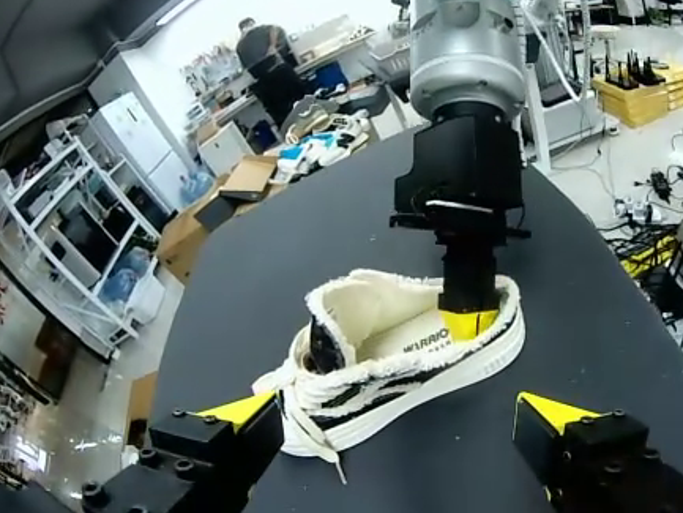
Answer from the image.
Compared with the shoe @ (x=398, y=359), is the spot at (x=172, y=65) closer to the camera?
No
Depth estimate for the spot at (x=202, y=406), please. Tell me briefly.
The estimated depth of the spot at (x=202, y=406) from the camera is 399 mm.
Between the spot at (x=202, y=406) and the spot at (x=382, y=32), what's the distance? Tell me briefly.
The spot at (x=202, y=406) and the spot at (x=382, y=32) sit about 4735 mm from each other.
